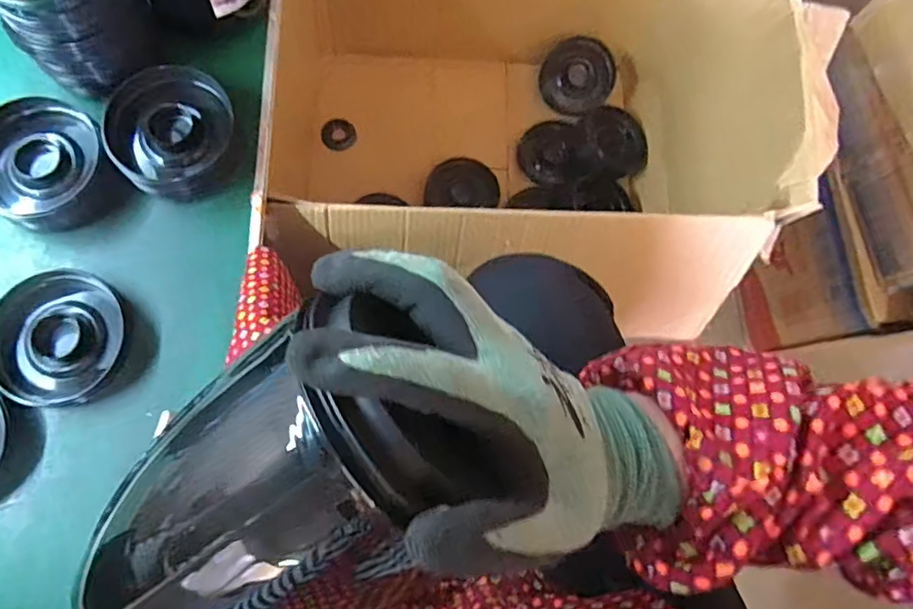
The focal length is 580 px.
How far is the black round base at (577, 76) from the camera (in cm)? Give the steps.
Endpoints: (577, 35), (577, 118)
Real span ≈ 14.3 cm
Span in pixels = 118 - 35 = 83 px
Depth = focal length * real span / span in pixels = 580 * 14.3 / 83 = 99.9 cm
